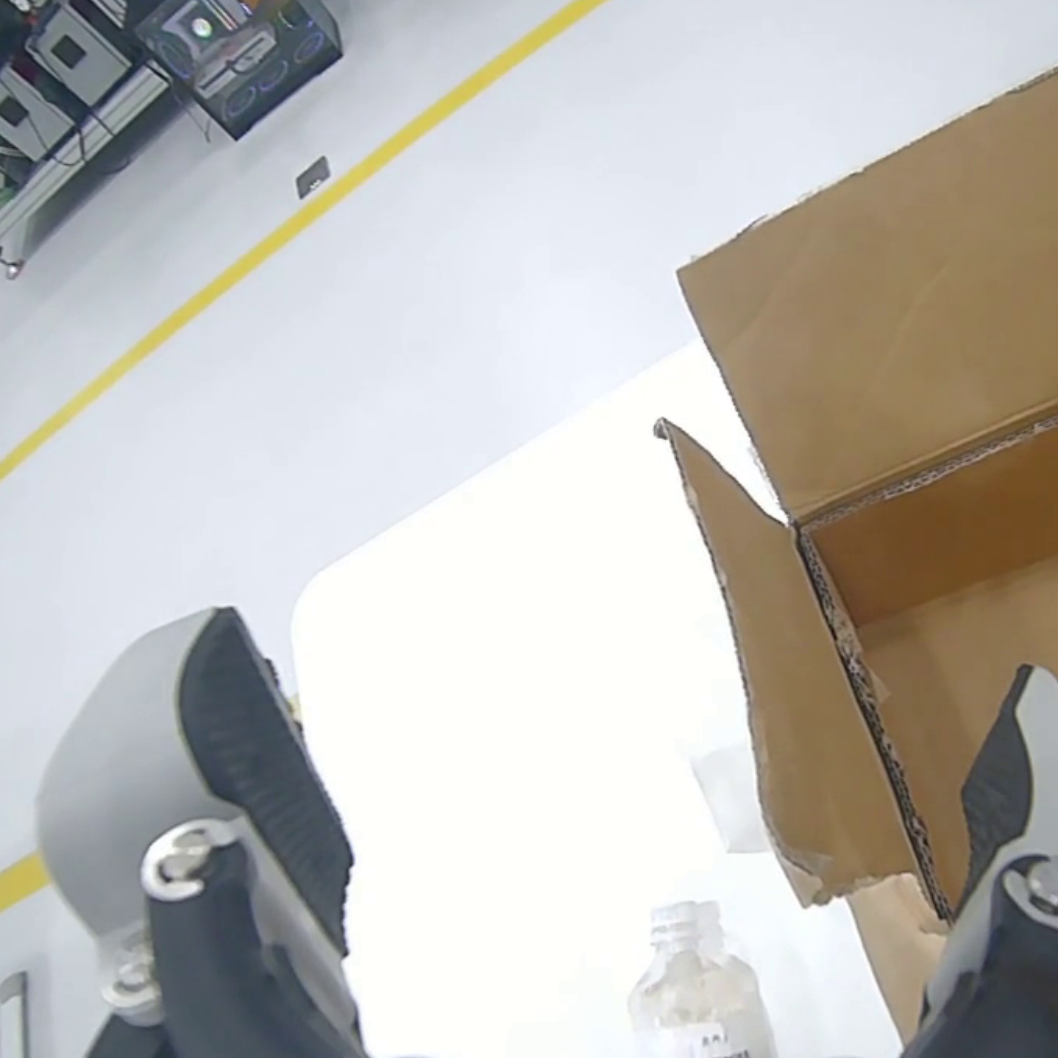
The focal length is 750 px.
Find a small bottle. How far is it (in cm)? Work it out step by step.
Pixel: (706, 1055)
Edge pixels: (631, 1018), (761, 995)
Size in pixels = √((761 - 631)² + (1018 - 995)²) = 132 px
True size ≈ 8.2 cm
Distance from the camera = focal length · true size / size in pixels = 750 · 8.2 / 132 = 46.6 cm
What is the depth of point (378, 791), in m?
0.59
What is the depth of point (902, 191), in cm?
27.1
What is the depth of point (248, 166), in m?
2.29
